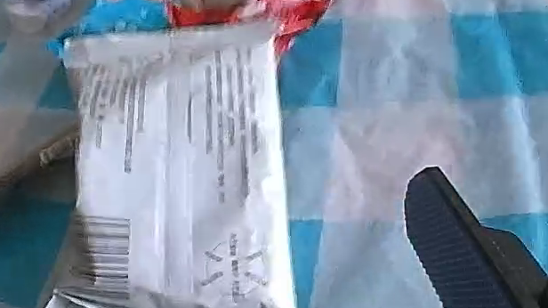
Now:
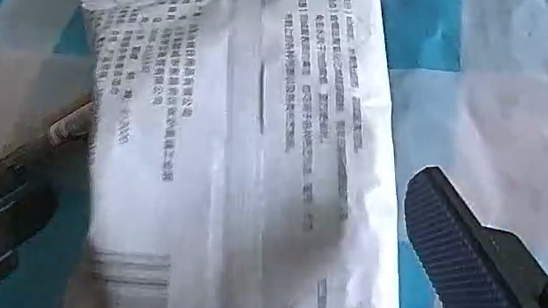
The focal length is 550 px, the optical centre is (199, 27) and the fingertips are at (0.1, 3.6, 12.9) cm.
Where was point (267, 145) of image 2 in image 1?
[193, 150]
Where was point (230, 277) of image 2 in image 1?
[170, 235]
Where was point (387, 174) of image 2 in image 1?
[277, 169]
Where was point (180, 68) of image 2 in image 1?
[135, 102]
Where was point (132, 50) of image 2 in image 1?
[103, 91]
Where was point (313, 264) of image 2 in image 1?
[226, 225]
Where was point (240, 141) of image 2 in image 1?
[176, 148]
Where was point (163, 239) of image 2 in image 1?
[125, 209]
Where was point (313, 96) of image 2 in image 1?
[224, 119]
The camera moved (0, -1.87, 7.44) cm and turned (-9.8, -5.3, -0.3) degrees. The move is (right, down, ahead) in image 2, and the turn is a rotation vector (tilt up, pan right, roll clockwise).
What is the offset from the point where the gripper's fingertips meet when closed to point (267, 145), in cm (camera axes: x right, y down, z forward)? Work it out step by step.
Match in image 1: (193, 150)
Lens distortion: small
Without the rotation = (193, 150) rotated by (9.8, 5.3, 0.3) degrees = (243, 54)
Parallax in y = 54 − 145 = -91 px
Pixels from centre = 54 − 27 = 27 px
Depth = (focal length × move down − pixels from centre × move ahead) / parallax = (550 × (-1.87) − 27 × 7.44) / (-91) = (-1028.5 − 200.88) / (-91) = -1229.38 / (-91) = 13.5 cm
Right of the camera = (x − centre x) × depth / focal length = (267 − 199) × 13.5 / 550 = 1.7 cm
Down from the camera = (y − centre y) × depth / focal length = (145 − 27) × 13.5 / 550 = 2.9 cm
Offset = (right, down, depth) − fingertips = (1.7, 2.9, 13.5) − (0.1, 3.6, 12.9) = (1.6, -0.7, 0.6) cm
Between the fingers? maybe
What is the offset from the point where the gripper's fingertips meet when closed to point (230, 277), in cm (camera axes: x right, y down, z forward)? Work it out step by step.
Match in image 1: (170, 235)
Lens distortion: significant, but it mostly cancels in the depth
Without the rotation = (170, 235) rotated by (9.8, 5.3, 0.3) degrees = (220, 133)
Parallax in y = 133 − 277 = -144 px
Pixels from centre = 133 − 27 = 106 px
Depth = (focal length × move down − pixels from centre × move ahead) / parallax = (550 × (-1.87) − 106 × 7.44) / (-144) = (-1028.5 − 788.64) / (-144) = -1817.14 / (-144) = 12.6 cm
Right of the camera ≈ 0.8 cm
Down from the camera ≈ 6.2 cm
Offset = (right, down, depth) − fingertips = (0.8, 6.2, 12.6) − (0.1, 3.6, 12.9) = (0.7, 2.6, -0.3) cm
Between the fingers? no
